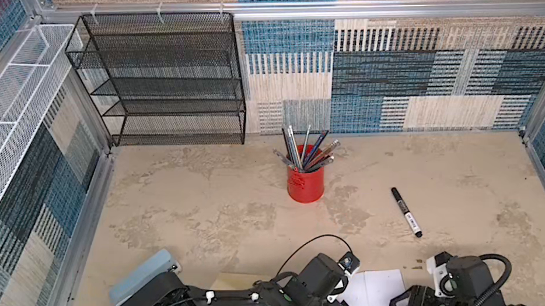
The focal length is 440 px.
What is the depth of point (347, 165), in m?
1.169
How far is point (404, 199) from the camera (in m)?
1.092
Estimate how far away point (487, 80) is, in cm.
114.1
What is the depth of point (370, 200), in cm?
109.7
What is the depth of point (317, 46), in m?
1.056
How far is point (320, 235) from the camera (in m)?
0.879
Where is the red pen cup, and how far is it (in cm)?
(304, 185), 103.6 cm
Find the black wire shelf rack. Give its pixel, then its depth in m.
(152, 78), 1.105 m
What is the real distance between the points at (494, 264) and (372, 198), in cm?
31.2
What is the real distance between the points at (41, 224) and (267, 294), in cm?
60.5
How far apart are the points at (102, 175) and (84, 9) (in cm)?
44.2
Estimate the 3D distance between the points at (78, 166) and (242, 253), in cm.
49.9
